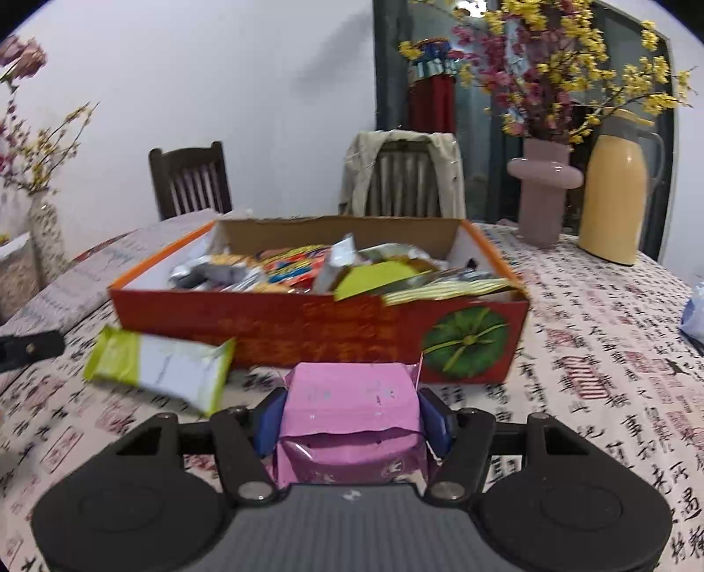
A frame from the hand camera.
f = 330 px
Estimate the camera's range to the surface at (357, 151). Round it. 129cm
Locate the soft pink foil snack packet with one point. (350, 405)
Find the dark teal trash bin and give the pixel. I don't see any dark teal trash bin in this image.
is there a red cardboard box here
(Y/N) Y
